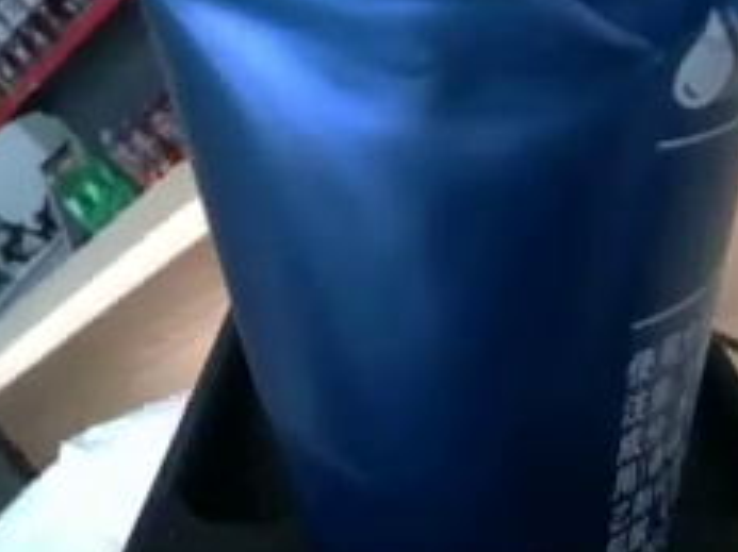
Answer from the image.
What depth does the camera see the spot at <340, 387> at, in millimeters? 62 millimeters.
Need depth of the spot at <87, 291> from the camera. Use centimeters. 59.4 centimeters.
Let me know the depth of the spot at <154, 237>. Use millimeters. 549 millimeters.
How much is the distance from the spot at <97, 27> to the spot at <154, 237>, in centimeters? 169.1 centimeters.
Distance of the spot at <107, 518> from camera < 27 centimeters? No.
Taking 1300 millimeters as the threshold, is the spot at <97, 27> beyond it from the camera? Yes.
